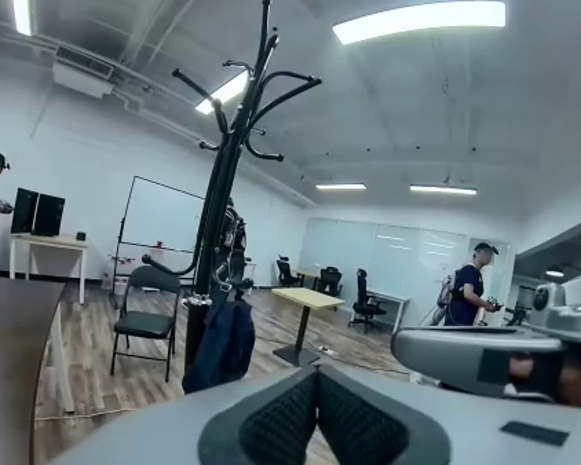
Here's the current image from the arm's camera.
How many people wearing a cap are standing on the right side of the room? Just one.
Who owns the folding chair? The photo can't tell.
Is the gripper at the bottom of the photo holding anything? No, nothing can be seen held between its dark jaws.
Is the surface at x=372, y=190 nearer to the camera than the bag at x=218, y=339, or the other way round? The bag at x=218, y=339
